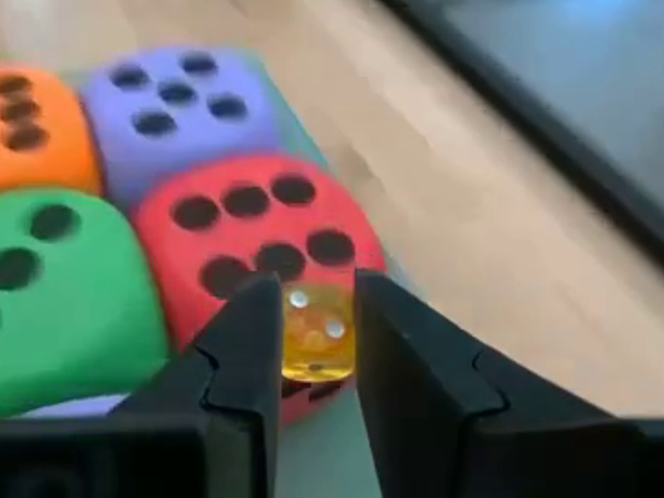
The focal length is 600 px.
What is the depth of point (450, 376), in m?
0.07
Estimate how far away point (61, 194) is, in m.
0.20
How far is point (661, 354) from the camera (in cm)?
28.2
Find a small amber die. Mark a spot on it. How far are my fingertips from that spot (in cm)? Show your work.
Where the fingertips would meet: pixel (313, 298), depth ≈ 10.9 cm
Small amber die: pixel (319, 330), depth ≈ 10.0 cm
Forward = object depth - fingertip depth = 10.0 - 10.9 = -0.9 cm
Right of the fingertips ≈ 0.0 cm
Down from the fingertips ≈ 0.4 cm
Straight-line distance = √(forward² + right² + down²) = √((-0.9)² + 0.0² + 0.4²) = 1.0 cm
